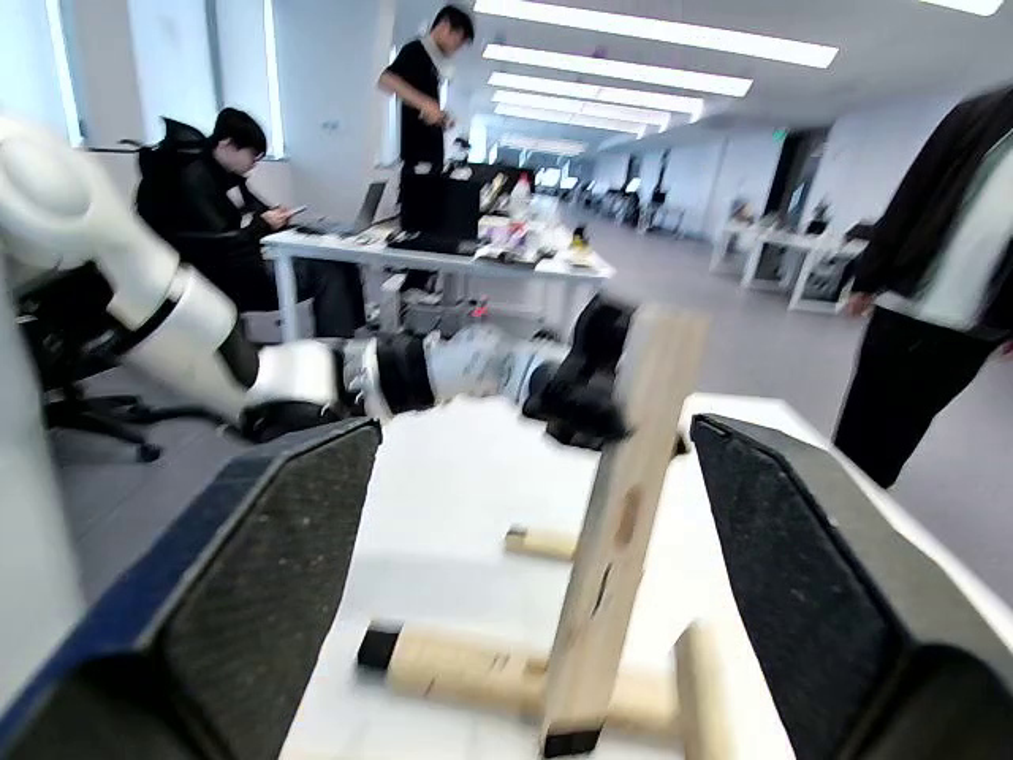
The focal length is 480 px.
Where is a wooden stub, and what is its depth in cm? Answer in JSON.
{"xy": [662, 349], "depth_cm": 24.2}
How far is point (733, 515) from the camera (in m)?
0.083
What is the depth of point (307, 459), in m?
0.073
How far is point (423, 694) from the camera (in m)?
0.325
